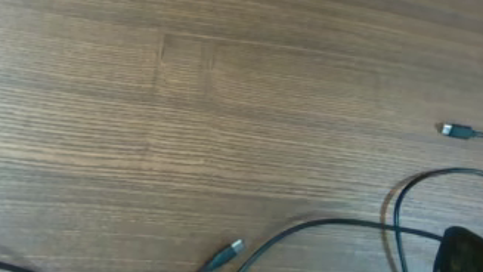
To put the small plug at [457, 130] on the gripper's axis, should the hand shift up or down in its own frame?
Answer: Down.
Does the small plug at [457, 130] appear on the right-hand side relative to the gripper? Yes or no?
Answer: Yes.
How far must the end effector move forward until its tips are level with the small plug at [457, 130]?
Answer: 24.8 centimeters.
